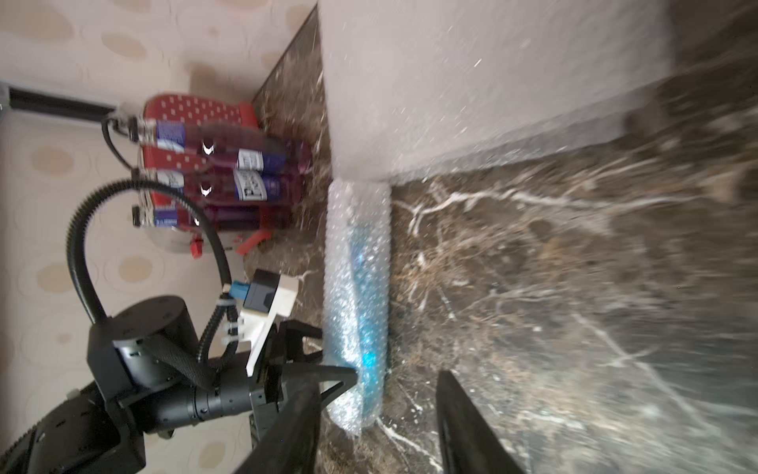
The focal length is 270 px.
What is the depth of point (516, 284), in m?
0.211
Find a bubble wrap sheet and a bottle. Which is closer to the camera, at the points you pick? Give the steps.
Bubble wrap sheet: at (356, 262), depth ≈ 27.8 cm
Bottle: at (235, 147), depth ≈ 35.0 cm
Compare the depths: 27.8 < 35.0
Closer to the camera: bubble wrap sheet
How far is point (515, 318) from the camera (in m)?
0.213
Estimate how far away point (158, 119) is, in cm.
43.6
